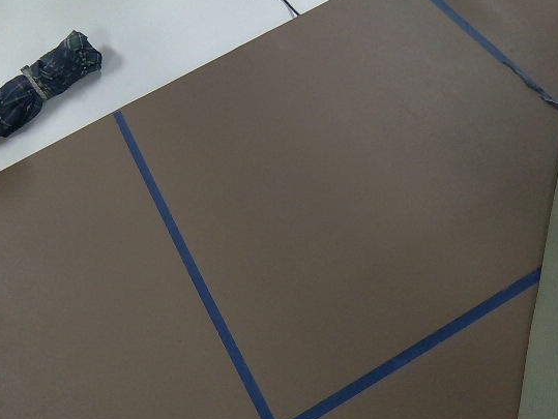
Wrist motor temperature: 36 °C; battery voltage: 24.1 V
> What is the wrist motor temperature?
36 °C
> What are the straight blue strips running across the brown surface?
They look like strips of blue tape.
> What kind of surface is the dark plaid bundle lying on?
A white surface
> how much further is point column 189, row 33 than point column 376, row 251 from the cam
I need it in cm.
29.2 cm
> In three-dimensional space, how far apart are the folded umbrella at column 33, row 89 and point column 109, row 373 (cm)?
46.4 cm
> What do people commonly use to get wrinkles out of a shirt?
An iron
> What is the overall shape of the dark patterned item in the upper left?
Long and roughly cylindrical
